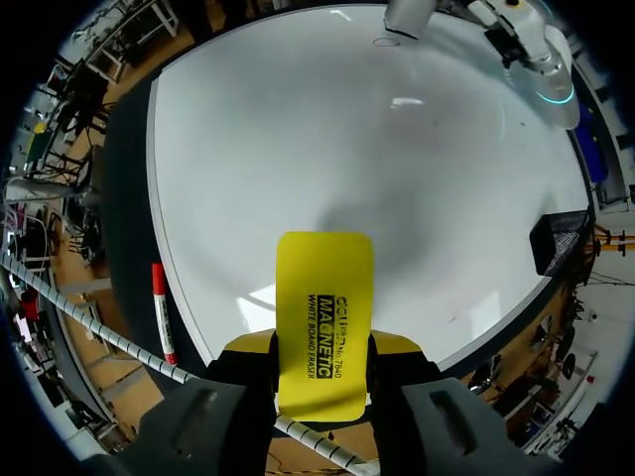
The flat yellow eraser at (322, 317) — depth in cm? Tell me briefly. -> The range from the camera to the flat yellow eraser at (322, 317) is 9.3 centimetres.
The surface at (274, 79) — depth in cm? Tell me briefly. -> The range from the camera to the surface at (274, 79) is 18.8 centimetres.
The red marker pen at (161, 313) — depth in cm? Tell me briefly. -> The range from the camera to the red marker pen at (161, 313) is 18.4 centimetres.
The surface at (381, 346) — depth in cm? Tell me briefly. -> The range from the camera to the surface at (381, 346) is 8.4 centimetres.
The surface at (276, 145) — depth in cm? Tell me briefly. -> The range from the camera to the surface at (276, 145) is 18.7 centimetres.
The surface at (498, 211) — depth in cm? Tell me briefly. -> The range from the camera to the surface at (498, 211) is 18.3 centimetres.
